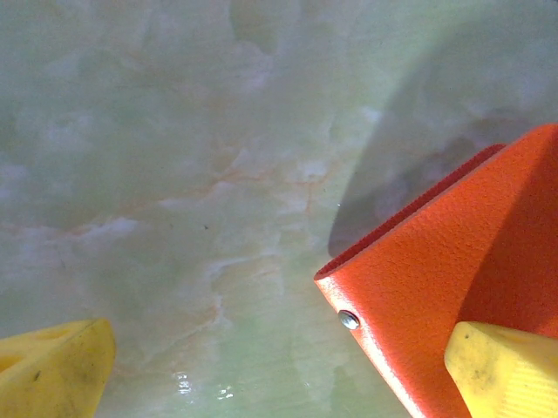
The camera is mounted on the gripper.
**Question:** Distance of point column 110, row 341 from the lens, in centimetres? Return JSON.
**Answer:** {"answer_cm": 9}

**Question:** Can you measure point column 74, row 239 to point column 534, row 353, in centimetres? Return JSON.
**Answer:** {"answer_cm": 12}

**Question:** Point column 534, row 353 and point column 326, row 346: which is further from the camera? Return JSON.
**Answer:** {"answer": "point column 326, row 346"}

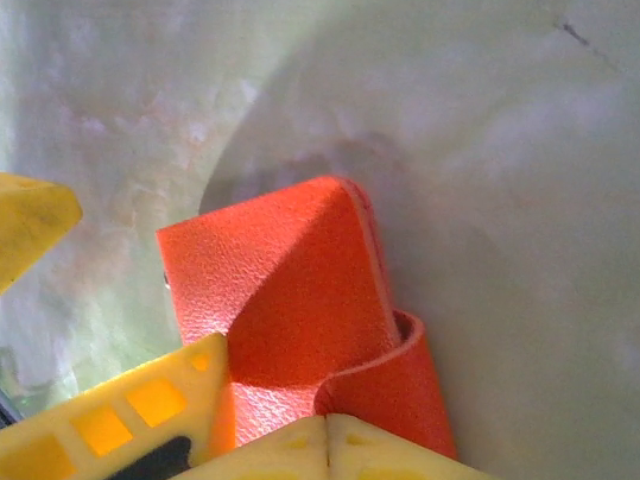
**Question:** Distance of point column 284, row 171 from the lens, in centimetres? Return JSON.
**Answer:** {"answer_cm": 11}

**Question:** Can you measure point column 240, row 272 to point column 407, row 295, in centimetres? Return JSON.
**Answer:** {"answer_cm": 4}

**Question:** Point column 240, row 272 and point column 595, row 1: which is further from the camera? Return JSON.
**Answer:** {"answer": "point column 240, row 272"}

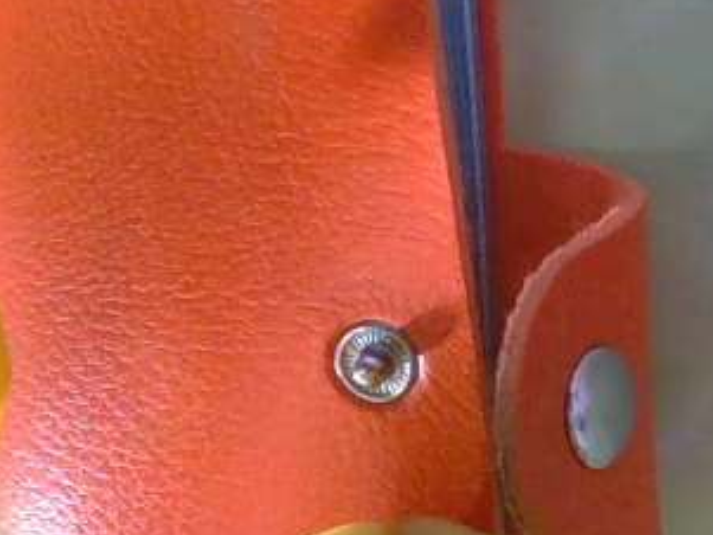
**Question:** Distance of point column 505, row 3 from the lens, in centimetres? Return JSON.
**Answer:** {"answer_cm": 10}

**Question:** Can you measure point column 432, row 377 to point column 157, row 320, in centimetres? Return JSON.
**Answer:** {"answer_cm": 3}

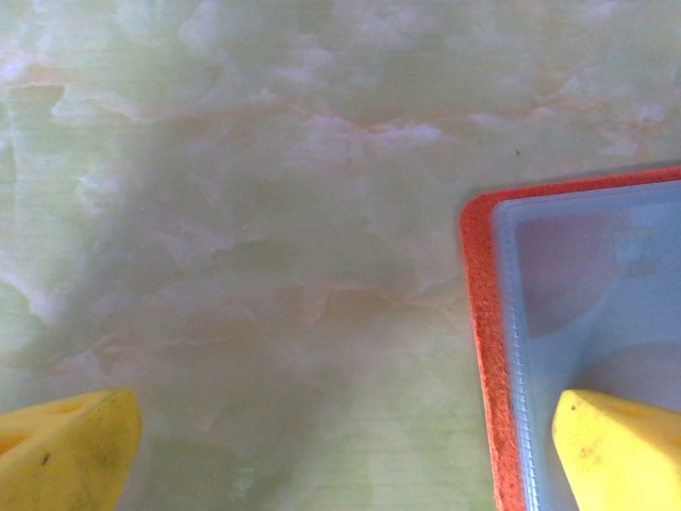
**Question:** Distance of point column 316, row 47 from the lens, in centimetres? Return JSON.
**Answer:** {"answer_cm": 11}

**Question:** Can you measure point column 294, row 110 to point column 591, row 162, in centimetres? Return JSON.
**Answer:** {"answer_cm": 8}

